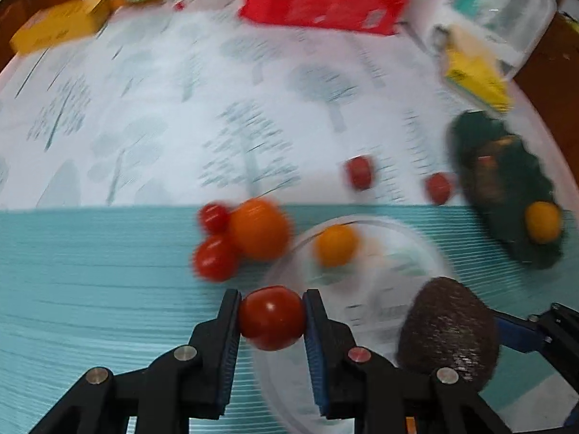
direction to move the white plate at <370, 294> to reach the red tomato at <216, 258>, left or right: left
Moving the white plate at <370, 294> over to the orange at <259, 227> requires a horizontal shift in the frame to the left.
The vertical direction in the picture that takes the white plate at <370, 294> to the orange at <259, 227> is up.
